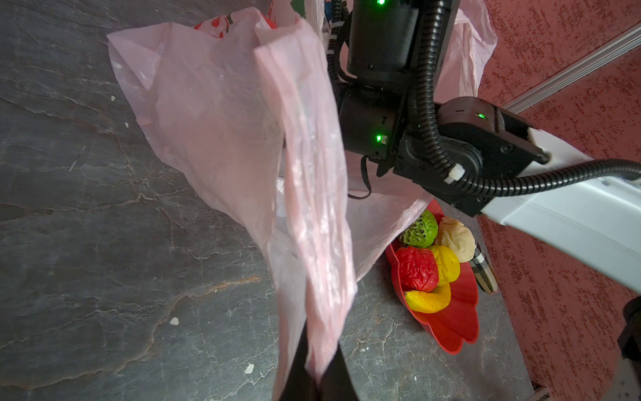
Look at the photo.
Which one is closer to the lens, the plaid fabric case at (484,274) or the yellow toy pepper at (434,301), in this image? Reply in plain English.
Looking at the plaid fabric case at (484,274) and the yellow toy pepper at (434,301), the camera sits closer to the yellow toy pepper.
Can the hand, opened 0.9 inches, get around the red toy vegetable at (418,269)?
No
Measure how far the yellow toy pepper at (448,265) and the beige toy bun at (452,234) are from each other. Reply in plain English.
The vector from the yellow toy pepper at (448,265) to the beige toy bun at (452,234) has a length of 2.7 inches.
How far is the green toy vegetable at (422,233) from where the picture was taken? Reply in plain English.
From the lens, the green toy vegetable at (422,233) is about 14.9 inches away.
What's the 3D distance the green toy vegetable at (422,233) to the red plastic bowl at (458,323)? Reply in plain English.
A string stretched from the green toy vegetable at (422,233) to the red plastic bowl at (458,323) would measure 6.1 inches.
